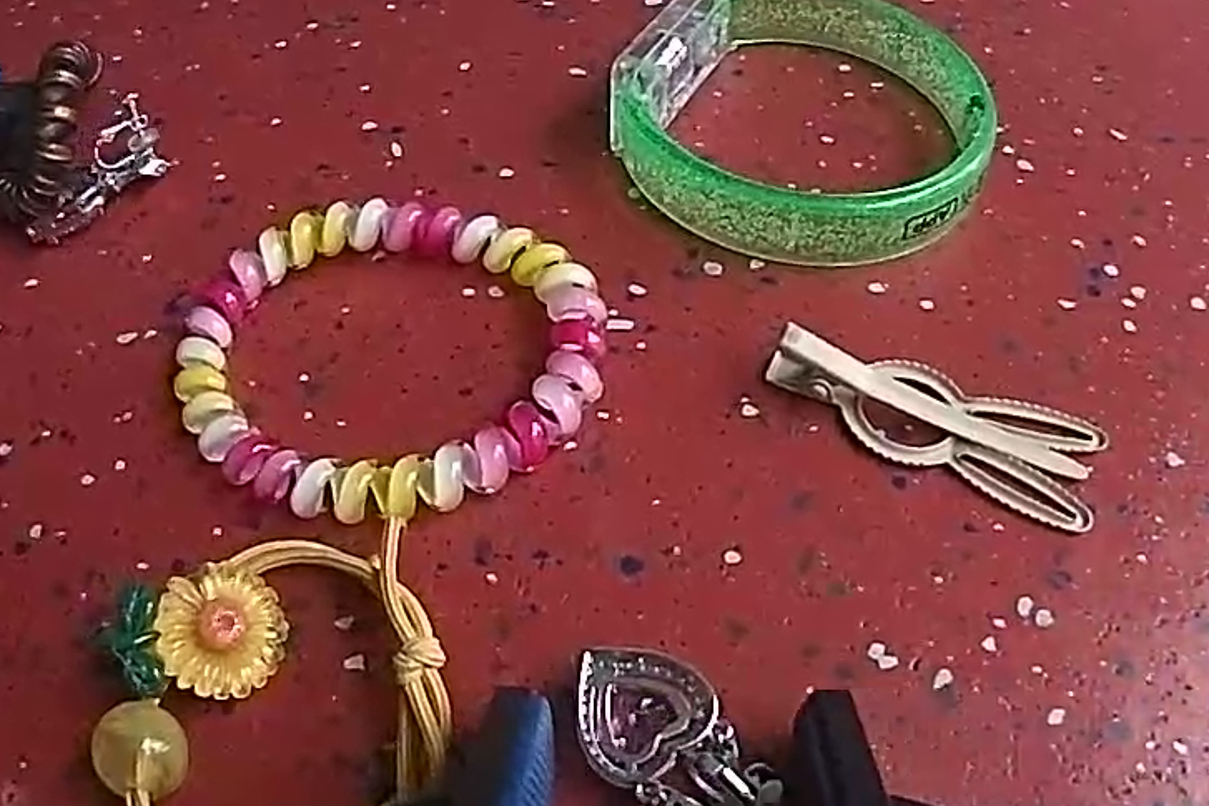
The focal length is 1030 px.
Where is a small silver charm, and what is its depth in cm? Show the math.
Position in the image: (652, 725)
Edge pixels: (630, 793), (719, 704)
Size in pixels = sqrt((719 - 630)**2 + (793 - 704)**2) = 126 px
Physical size ~ 1.6 cm
Depth = focal length * physical size / size in pixels = 1030 * 1.6 / 126 = 13.1 cm
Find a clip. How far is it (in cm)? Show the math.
Position in the image: (1021, 454)
Edge pixels: (772, 354), (1082, 480)
Size in pixels = sqrt((1082 - 772)**2 + (480 - 354)**2) = 335 px
Physical size ~ 5.3 cm
Depth = focal length * physical size / size in pixels = 1030 * 5.3 / 335 = 16.3 cm
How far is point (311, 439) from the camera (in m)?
0.155
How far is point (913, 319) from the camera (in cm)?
17.0
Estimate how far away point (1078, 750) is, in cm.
12.9
